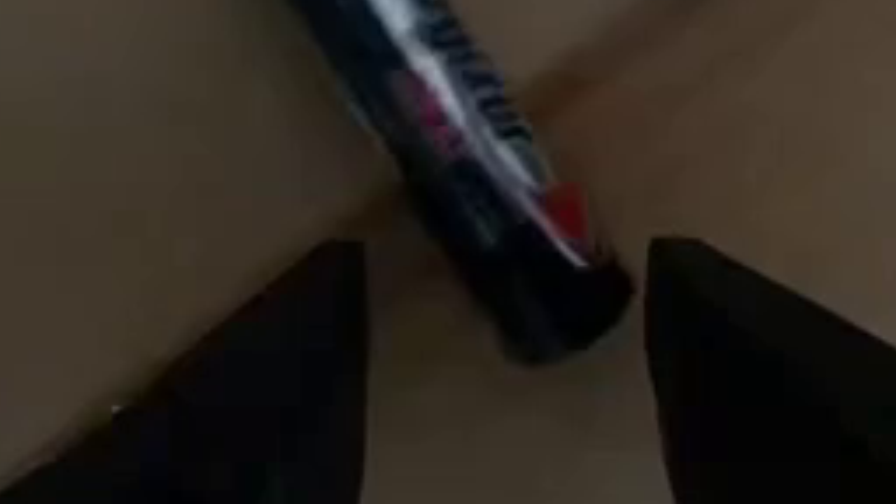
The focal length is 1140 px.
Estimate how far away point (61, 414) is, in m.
0.107
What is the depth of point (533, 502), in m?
0.114
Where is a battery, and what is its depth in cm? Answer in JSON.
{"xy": [505, 211], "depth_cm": 10.1}
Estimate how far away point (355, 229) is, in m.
0.109
